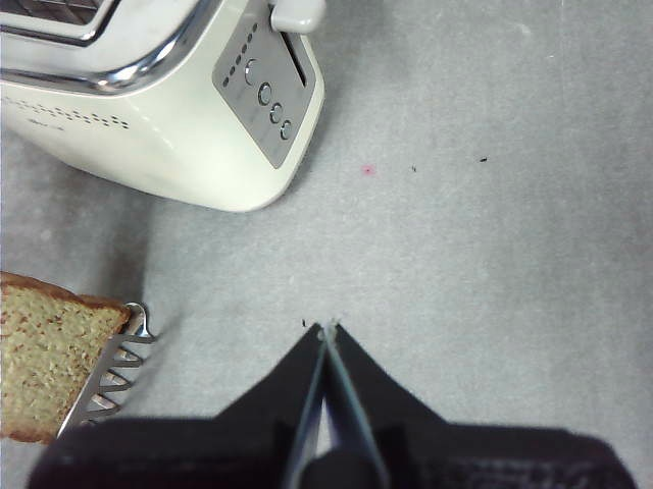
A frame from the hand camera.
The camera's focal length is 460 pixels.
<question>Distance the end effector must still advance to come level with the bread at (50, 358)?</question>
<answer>about 0.144 m</answer>
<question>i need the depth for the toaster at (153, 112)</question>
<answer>about 0.234 m</answer>
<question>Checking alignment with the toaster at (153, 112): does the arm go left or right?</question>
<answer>left</answer>
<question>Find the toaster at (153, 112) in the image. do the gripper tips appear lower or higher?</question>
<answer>lower</answer>
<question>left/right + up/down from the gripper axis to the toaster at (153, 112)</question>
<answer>left by 0.091 m, up by 0.050 m</answer>
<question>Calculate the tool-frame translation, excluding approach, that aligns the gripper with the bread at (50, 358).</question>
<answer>left by 0.189 m, down by 0.111 m</answer>
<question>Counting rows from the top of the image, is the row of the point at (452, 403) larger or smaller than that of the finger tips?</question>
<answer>larger</answer>
